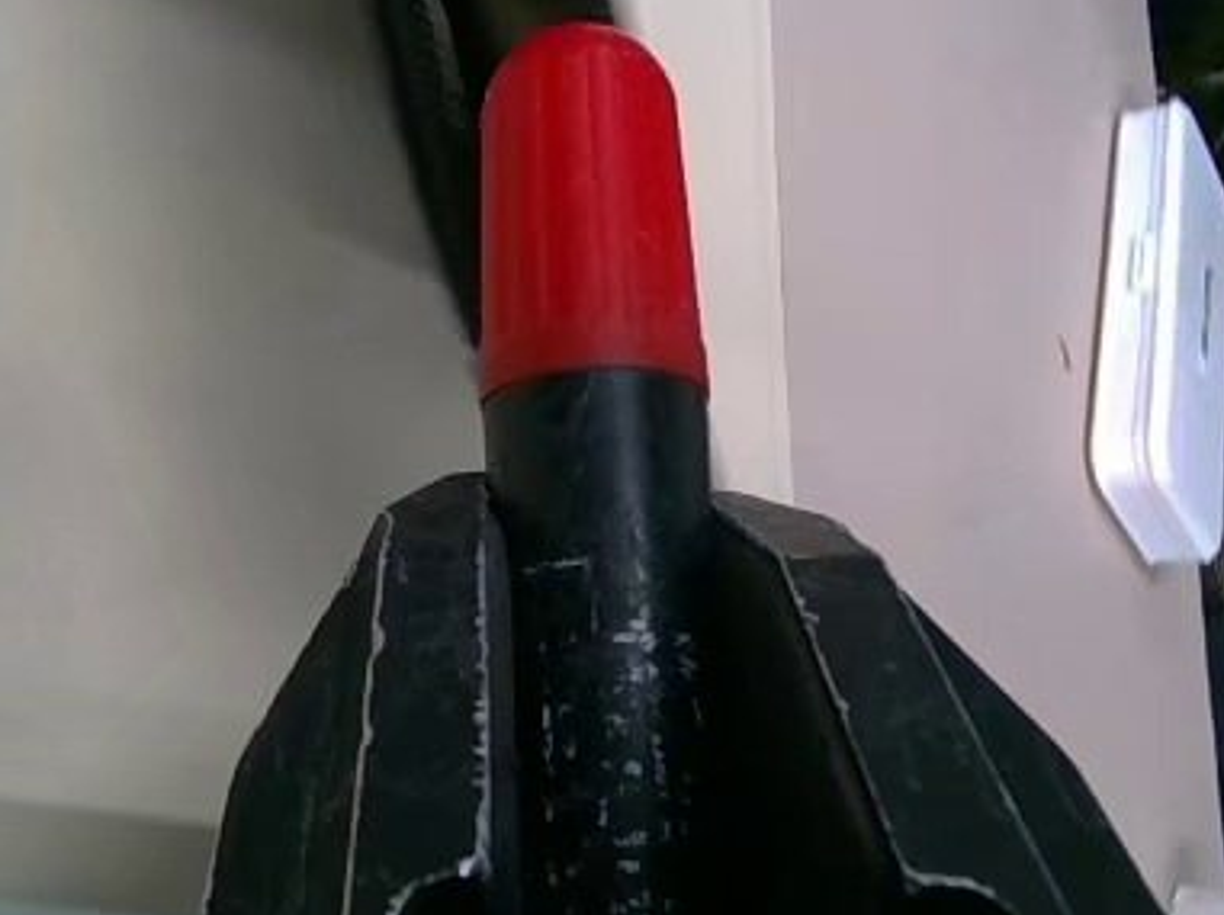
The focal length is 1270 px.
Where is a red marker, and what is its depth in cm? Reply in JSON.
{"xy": [595, 210], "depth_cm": 9.5}
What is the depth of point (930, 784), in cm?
6.2
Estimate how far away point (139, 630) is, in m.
0.166
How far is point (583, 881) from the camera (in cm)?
7.3
